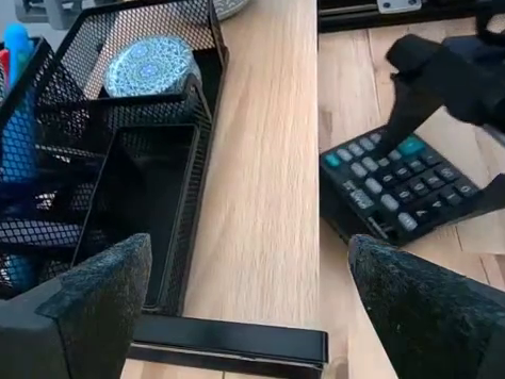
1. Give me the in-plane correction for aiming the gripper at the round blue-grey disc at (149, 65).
left 2.3 inches / up 2.2 inches
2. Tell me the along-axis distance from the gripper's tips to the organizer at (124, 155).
4.5 inches
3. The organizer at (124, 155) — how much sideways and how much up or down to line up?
left 2.8 inches / up 0.1 inches
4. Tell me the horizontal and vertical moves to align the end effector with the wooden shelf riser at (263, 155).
right 0.6 inches / up 0.1 inches
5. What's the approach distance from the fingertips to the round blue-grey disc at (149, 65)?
5.5 inches
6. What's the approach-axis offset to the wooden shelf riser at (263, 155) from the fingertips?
4.5 inches
